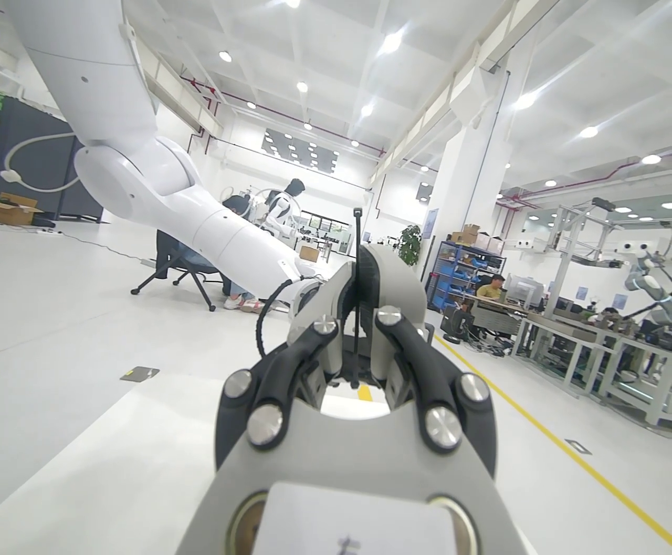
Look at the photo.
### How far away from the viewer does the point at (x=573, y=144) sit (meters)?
5.096 meters.

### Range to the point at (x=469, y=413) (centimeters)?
6.8 centimeters.

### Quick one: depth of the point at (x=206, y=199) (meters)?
0.355 meters.

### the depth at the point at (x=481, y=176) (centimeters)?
505.4 centimeters.

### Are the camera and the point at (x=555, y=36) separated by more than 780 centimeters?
No.

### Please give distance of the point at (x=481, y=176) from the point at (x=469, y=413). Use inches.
234.5 inches.

